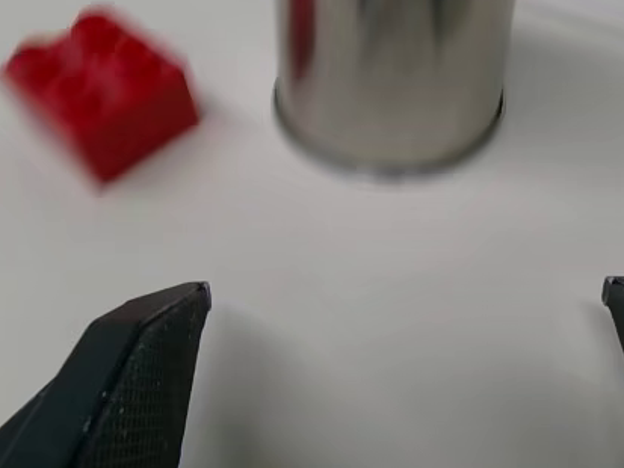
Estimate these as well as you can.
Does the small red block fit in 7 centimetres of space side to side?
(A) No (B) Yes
B
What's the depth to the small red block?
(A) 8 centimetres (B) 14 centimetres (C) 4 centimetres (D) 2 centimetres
B
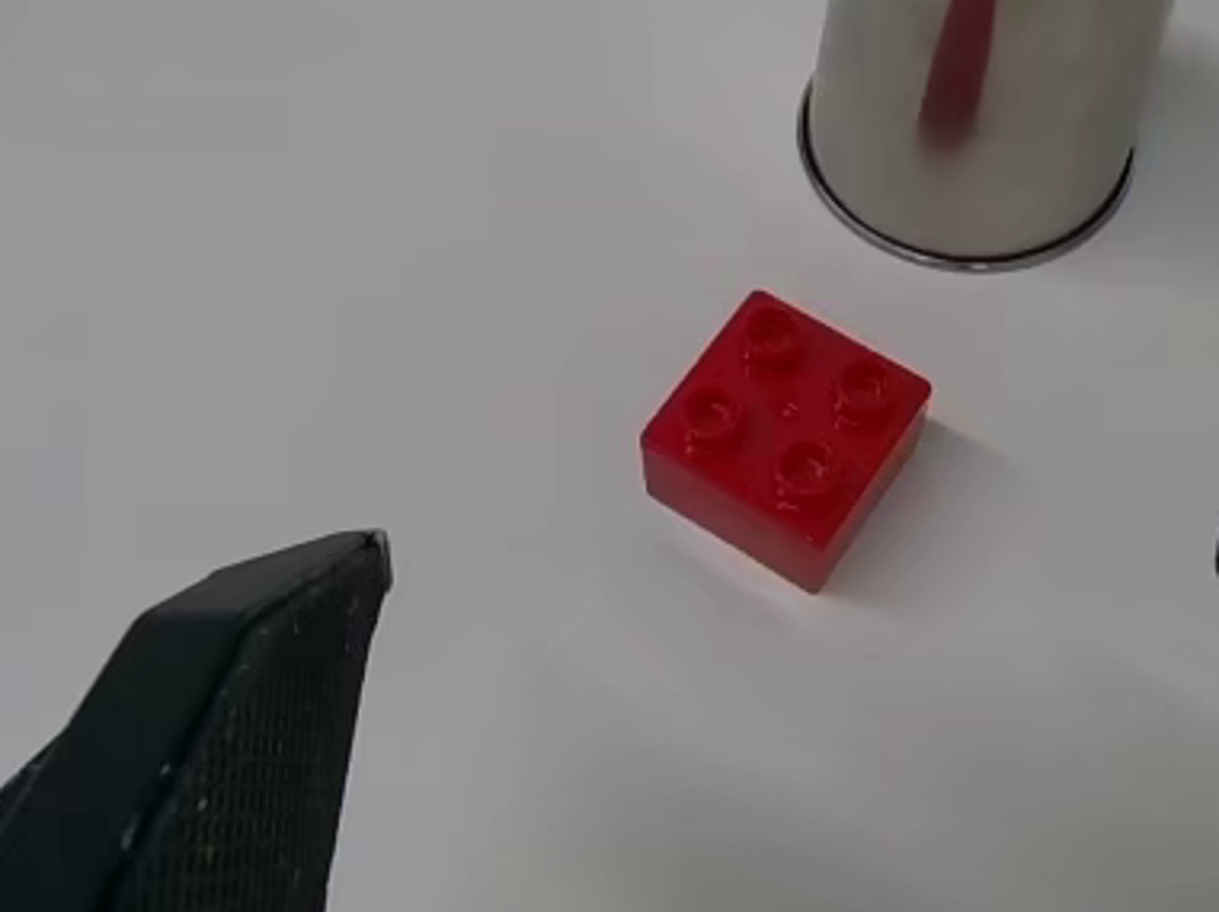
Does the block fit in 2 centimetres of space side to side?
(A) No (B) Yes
A
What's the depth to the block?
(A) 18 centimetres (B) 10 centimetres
A
